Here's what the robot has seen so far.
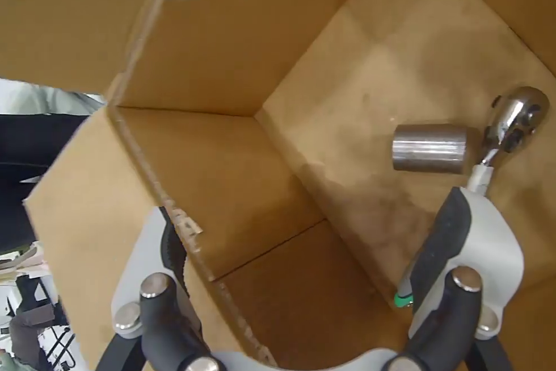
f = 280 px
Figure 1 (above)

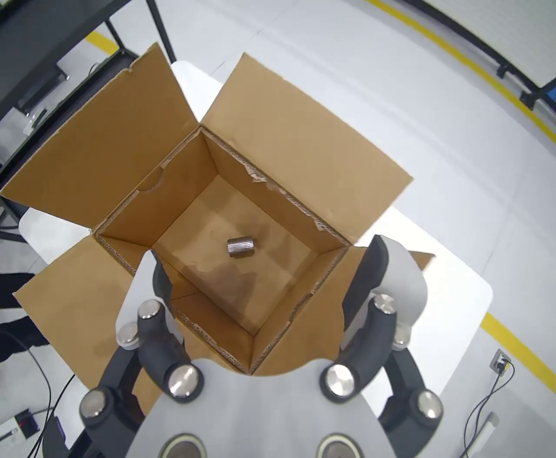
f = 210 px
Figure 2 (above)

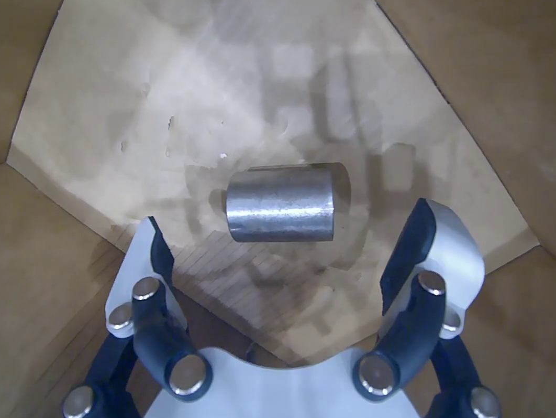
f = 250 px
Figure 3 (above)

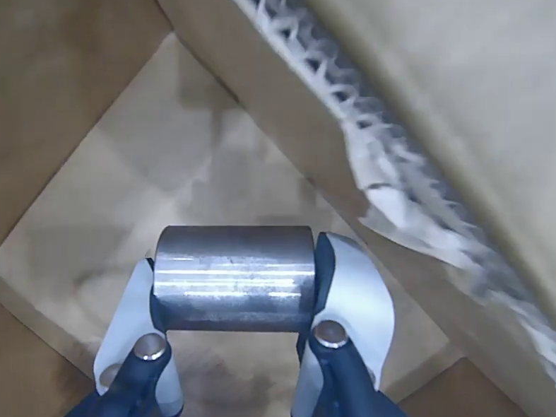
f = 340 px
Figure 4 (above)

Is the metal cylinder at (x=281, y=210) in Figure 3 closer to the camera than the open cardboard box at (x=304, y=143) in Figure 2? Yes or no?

yes

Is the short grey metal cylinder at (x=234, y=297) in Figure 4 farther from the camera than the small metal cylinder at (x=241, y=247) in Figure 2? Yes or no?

no

